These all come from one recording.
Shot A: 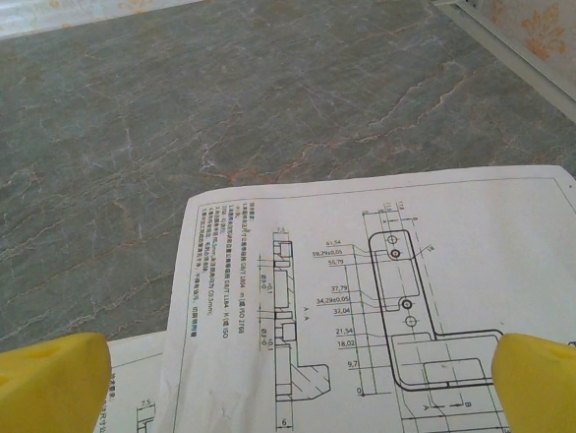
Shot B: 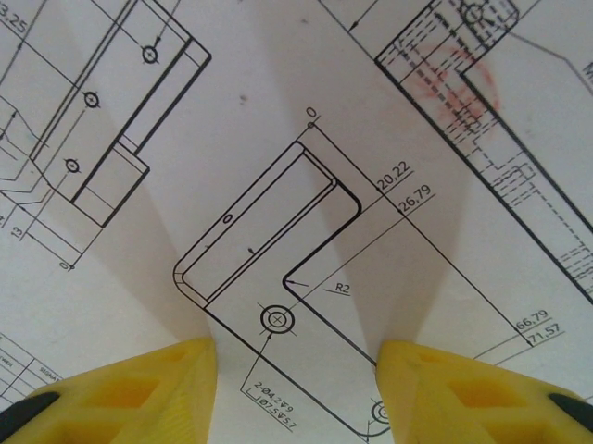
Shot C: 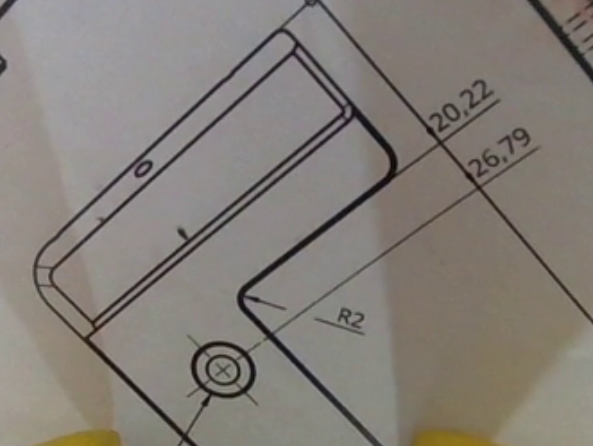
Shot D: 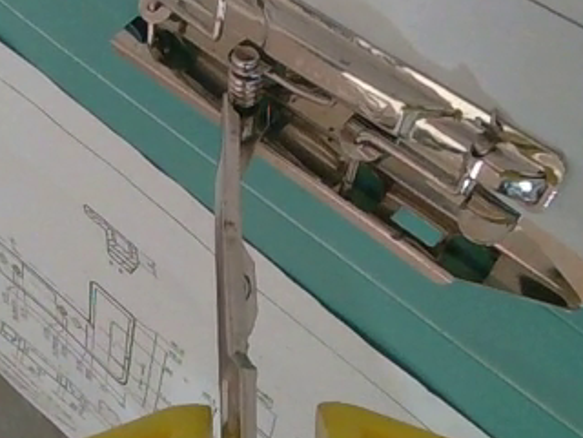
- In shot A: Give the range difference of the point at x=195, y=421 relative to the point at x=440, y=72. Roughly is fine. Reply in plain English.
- Estimated -123 mm.
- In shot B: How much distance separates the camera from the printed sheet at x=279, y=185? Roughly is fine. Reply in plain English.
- Depth: 75 mm.
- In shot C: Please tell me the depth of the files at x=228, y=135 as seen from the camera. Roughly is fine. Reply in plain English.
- I'd say 78 mm.
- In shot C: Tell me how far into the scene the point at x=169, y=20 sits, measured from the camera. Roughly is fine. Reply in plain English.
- The camera is 74 mm from the point at x=169, y=20.
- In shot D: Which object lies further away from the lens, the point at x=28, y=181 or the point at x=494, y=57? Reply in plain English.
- The point at x=28, y=181 is the farther one.
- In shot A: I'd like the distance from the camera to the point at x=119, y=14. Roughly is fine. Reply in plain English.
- The camera is 380 mm from the point at x=119, y=14.
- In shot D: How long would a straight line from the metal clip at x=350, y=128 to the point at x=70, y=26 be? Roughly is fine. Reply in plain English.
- About 81 mm, straight-line.
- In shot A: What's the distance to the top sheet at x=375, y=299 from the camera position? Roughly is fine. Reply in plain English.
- 170 mm, roughly.
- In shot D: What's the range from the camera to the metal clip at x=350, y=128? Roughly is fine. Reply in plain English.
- Its depth is about 120 mm.
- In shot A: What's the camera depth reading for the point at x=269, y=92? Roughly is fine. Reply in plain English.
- Around 274 mm.
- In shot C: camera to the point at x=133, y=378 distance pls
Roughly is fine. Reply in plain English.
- 91 mm, roughly.
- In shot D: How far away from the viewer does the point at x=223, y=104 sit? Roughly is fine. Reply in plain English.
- Looks like 133 mm.
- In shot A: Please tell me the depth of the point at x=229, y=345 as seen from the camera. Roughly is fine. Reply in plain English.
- Maybe 165 mm.
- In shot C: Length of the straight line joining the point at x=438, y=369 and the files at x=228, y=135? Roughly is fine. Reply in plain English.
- Somewhere around 38 mm.
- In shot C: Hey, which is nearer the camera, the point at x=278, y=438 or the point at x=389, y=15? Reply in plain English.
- Going with the point at x=389, y=15.
